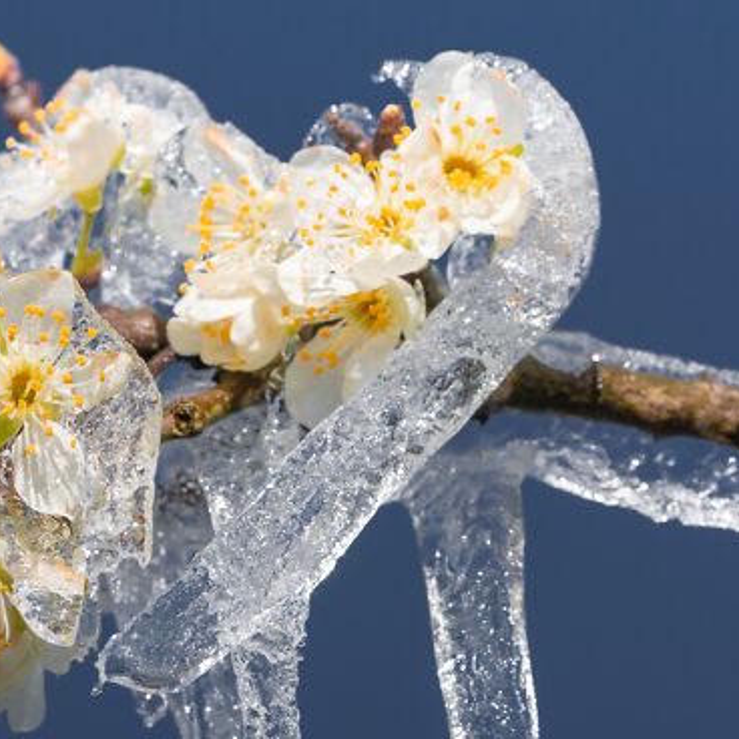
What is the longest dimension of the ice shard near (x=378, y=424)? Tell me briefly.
Estimated 66 millimetres.

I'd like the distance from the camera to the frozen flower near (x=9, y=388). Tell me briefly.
Roughly 248 millimetres from the viewpoint.

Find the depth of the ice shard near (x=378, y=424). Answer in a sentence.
It's roughly 258 millimetres from the lens.

